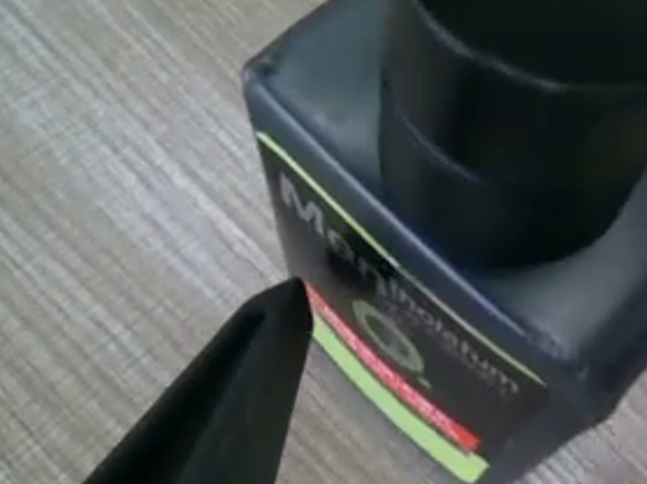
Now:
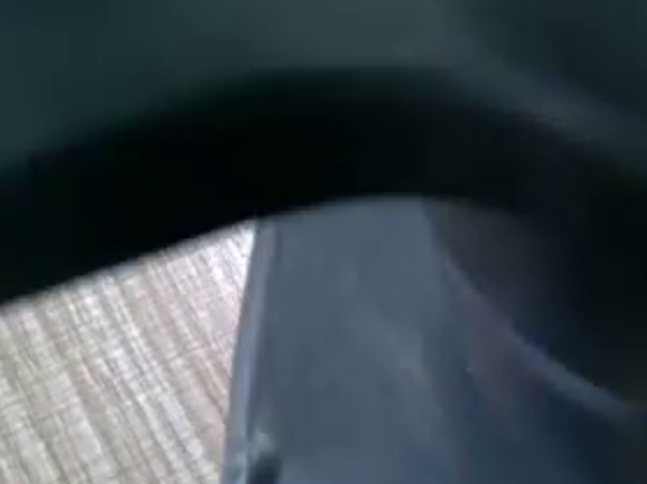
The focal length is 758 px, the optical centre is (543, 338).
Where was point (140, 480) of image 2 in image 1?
[43, 328]
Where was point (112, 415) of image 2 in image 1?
[7, 286]
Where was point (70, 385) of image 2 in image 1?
out of view
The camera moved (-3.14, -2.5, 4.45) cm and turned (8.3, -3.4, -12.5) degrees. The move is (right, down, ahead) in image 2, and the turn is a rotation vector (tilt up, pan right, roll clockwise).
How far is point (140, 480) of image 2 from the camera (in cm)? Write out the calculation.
Same point in image 1: (43, 328)
Lens distortion: small
Corrected for the turn = (43, 328) rotated by (-8.3, 3.4, 12.5) degrees = (107, 336)
Shift in y = 336 - 480 = -144 px
Pixels from centre = 336 - 338 = -2 px
Depth = (focal length · move down - pixels from centre · move ahead) / shift = (758 · (-2.5) - (-2) · 4.45) / (-144) = (-1895 - (-8.9)) / (-144) = -1886.1 / (-144) = 13.1 cm
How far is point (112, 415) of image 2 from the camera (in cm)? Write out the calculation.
Same point in image 1: (7, 286)
Lens distortion: too large to triangulate
Estimated depth ≈ 13.1 cm
